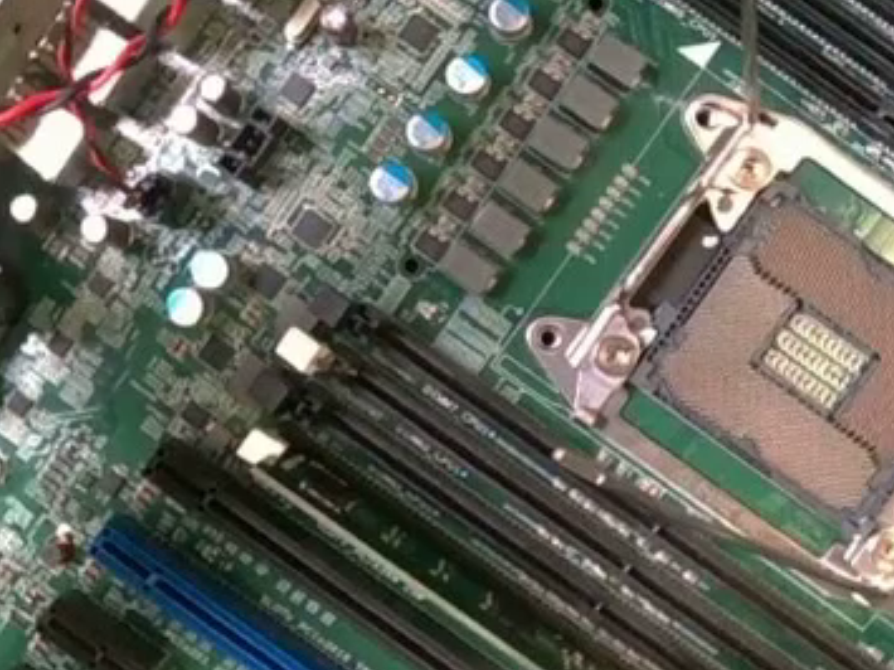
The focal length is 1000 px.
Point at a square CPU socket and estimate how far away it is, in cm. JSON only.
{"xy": [827, 366], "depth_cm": 20.6}
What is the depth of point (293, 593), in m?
0.21
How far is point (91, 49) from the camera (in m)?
0.20
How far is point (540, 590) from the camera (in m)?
0.21
